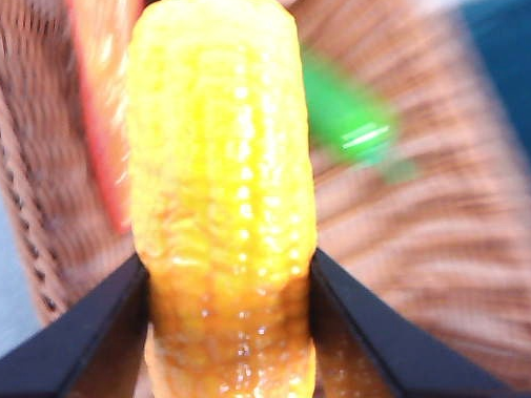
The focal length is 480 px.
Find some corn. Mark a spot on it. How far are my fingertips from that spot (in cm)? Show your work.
Where the fingertips would meet: at (233, 261), depth ≈ 12.3 cm
Corn: at (223, 203), depth ≈ 9.8 cm
Ahead = object depth - fingertip depth = 9.8 - 12.3 = -2.5 cm
Right of the fingertips ≈ -0.2 cm
Down from the fingertips ≈ -1.8 cm
Total distance = √(ahead² + right² + down²) = √((-2.5)² + (-0.2)² + (-1.8)²) = 3.1 cm
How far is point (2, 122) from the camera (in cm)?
19.9
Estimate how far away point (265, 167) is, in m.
0.10
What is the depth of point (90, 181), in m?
0.23
